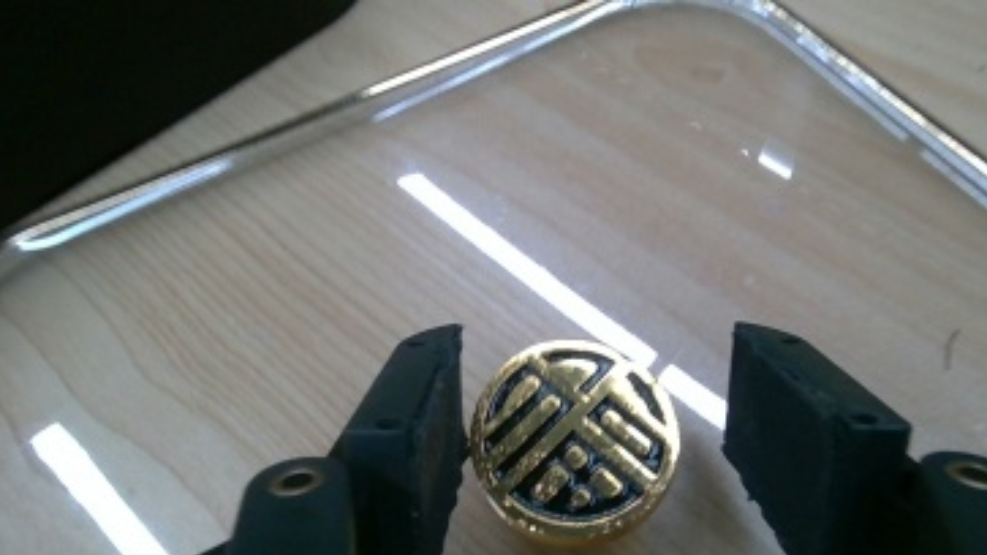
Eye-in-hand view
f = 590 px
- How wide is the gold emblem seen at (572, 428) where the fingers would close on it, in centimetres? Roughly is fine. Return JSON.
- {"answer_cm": 3}
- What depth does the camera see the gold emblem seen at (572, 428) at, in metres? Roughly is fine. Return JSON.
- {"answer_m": 0.09}
